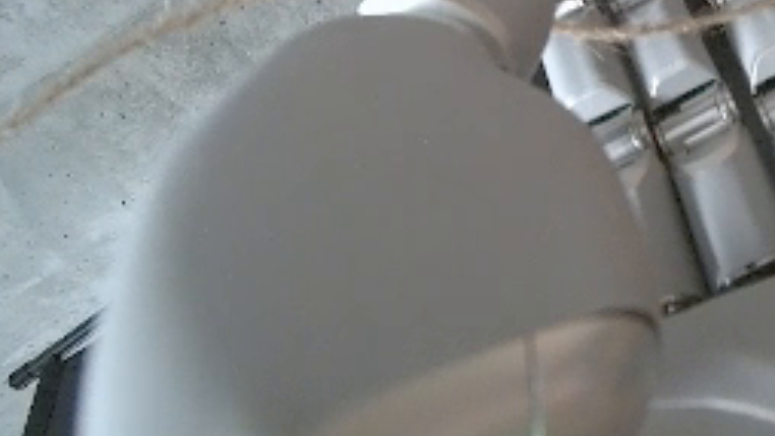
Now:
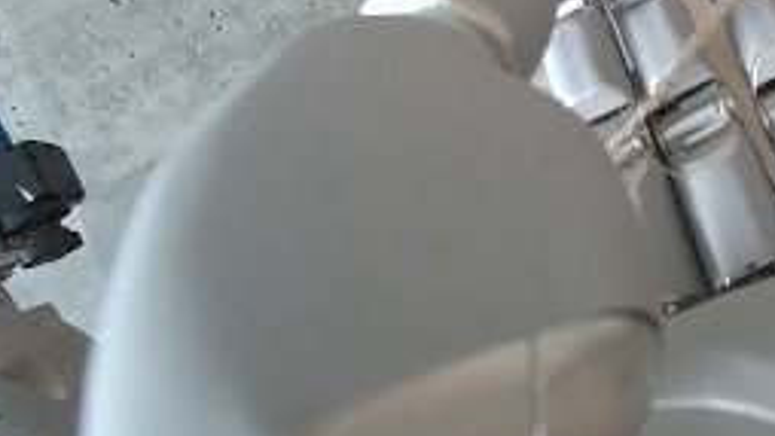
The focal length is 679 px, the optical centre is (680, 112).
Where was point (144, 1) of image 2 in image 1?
out of view
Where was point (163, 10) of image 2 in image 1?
out of view
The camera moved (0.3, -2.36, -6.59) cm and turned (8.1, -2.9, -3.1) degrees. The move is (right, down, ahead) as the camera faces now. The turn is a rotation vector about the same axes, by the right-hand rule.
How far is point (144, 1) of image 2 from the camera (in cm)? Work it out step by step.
Match in image 1: out of view, so can't triangulate
Depth by eye ≈ 77.3 cm
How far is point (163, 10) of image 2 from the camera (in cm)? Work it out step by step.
Match in image 1: out of view, so can't triangulate
Depth by eye ≈ 78.4 cm
